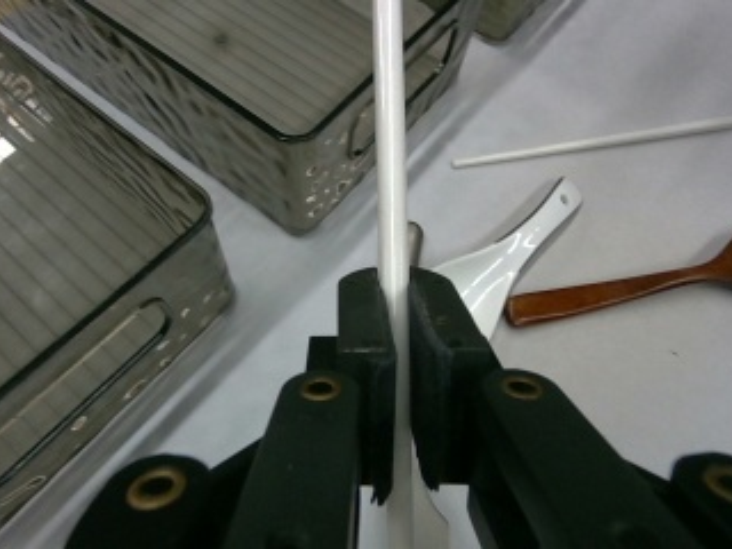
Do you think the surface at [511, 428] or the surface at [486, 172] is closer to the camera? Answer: surface at [511, 428]
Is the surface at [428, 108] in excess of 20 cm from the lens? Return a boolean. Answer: True
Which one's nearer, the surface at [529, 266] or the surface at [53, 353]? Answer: surface at [53, 353]
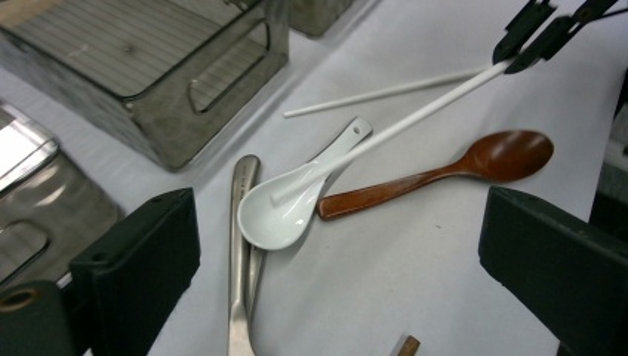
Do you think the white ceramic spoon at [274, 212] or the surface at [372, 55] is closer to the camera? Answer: white ceramic spoon at [274, 212]
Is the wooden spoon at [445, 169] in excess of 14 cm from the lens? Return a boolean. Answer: True
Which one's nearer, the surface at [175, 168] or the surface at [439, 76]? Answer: surface at [175, 168]
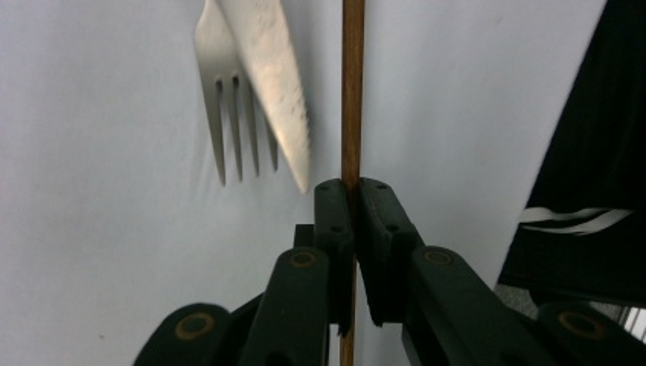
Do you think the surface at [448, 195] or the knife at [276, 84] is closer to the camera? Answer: knife at [276, 84]
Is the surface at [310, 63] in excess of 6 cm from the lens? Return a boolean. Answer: True
